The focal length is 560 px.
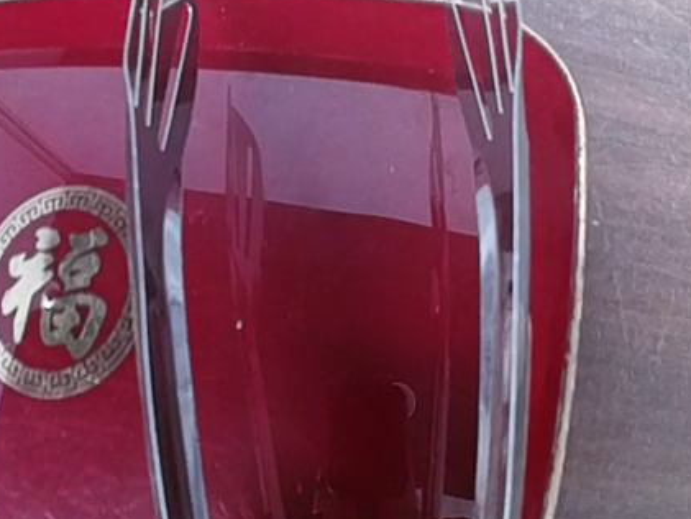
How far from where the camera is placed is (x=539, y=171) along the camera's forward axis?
128mm

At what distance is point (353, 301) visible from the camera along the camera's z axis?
0.401ft

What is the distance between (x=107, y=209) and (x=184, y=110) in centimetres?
3.3

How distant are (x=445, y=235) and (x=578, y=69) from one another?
0.07 meters

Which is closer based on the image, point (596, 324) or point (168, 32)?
point (596, 324)

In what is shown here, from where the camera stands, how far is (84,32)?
5.80 inches

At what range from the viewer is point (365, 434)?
11.4cm

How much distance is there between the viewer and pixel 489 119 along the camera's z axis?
5.21 inches

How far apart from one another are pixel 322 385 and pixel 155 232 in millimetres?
55

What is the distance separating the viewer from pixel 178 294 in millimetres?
125

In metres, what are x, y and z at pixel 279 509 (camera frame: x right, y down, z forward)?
(-0.014, 0.053, 0.110)

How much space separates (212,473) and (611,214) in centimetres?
11.2

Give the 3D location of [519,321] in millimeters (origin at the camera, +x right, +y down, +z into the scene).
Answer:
(38, 13, 119)

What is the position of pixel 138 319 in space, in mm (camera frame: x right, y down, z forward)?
(-47, 13, 121)

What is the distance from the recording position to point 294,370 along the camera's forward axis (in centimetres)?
11.8

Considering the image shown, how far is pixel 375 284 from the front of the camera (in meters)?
0.12

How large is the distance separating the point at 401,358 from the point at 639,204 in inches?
2.88

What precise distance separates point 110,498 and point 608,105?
0.16 meters

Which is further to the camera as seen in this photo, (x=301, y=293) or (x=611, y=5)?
(x=611, y=5)

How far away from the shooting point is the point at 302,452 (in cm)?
11.3
